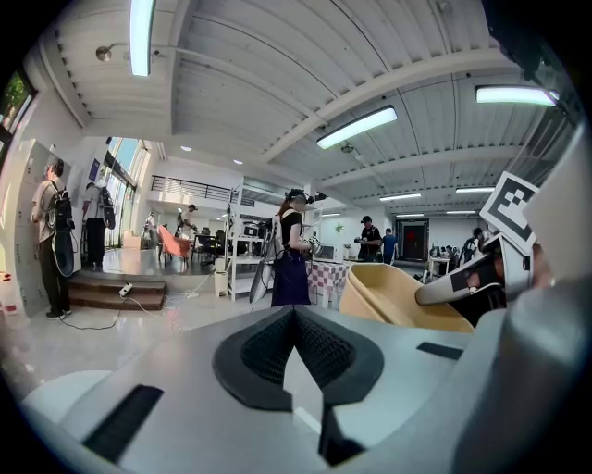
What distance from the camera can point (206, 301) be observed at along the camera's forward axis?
6.078ft

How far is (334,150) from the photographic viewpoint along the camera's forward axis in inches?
97.83

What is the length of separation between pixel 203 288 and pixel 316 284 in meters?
2.04

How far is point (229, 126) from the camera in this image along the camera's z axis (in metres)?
1.88

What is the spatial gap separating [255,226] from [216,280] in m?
1.16

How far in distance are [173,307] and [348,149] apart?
3.47m

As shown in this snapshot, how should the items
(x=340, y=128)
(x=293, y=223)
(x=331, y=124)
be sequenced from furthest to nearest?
(x=331, y=124), (x=340, y=128), (x=293, y=223)

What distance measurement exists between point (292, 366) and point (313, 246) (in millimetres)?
1029

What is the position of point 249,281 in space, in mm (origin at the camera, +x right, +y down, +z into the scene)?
(-825, 782, 2475)

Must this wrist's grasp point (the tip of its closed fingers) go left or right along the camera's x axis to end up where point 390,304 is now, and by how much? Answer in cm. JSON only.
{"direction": "right", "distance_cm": 14.1}

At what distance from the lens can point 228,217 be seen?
2.52 meters

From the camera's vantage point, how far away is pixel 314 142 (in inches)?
90.90

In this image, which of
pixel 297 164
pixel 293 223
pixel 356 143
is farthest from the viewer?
pixel 297 164

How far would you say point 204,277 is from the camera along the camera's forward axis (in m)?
2.25

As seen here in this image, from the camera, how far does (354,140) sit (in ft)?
6.80

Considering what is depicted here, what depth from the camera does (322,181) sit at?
154.04 inches

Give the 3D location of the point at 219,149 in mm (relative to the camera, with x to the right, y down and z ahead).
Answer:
(-1419, -1746, 2214)

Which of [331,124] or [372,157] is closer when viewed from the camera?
[331,124]

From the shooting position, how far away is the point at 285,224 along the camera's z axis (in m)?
1.14

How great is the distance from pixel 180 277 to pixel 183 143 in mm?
2362

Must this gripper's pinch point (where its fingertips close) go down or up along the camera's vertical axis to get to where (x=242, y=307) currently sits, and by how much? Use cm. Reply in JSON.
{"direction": "down", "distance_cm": 94.9}

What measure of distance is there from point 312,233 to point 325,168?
67.55 inches

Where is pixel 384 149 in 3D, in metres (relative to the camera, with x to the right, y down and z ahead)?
(1.760, -1.759, 2.132)

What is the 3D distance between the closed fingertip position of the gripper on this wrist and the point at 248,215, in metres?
2.19

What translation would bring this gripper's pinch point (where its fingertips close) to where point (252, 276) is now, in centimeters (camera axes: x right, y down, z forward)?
(-88.7, 71.7, 272.4)

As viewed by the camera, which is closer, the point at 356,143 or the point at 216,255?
the point at 356,143

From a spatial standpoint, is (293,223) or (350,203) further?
(350,203)
